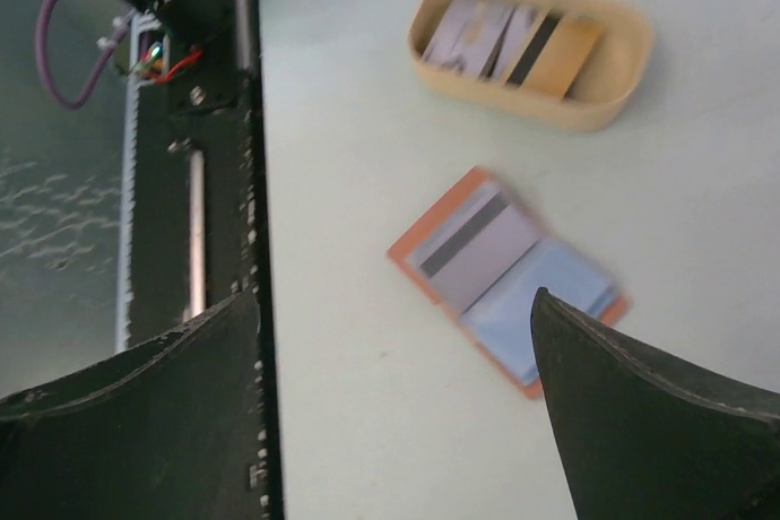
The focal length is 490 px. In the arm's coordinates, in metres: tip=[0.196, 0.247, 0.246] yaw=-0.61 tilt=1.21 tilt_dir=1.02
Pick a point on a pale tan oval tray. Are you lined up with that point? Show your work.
Pale tan oval tray: at (585, 112)
Going straight down, the gripper lands at: (442, 364)
Gap right in the image ≈ 0.118 m
Gap up in the image ≈ 0.182 m
Image right, in the arm's axes = (cos(yaw), sin(yaw)) = (cos(-0.61), sin(-0.61)) = (0.820, -0.573)
Image up, in the arm's axes = (-sin(yaw), cos(yaw)) = (0.573, 0.820)
Move = gap right * image right + gap up * image up = 0.118 * (0.820, -0.573) + 0.182 * (0.573, 0.820) = (0.201, 0.082) m
Target = tip + move = (0.196, 0.247) + (0.201, 0.082) = (0.397, 0.329) m
Length of the move = sqrt(0.201^2 + 0.082^2) = 0.217 m
Lined up (within 0.02 m)? 0.217 >= 0.02, so no
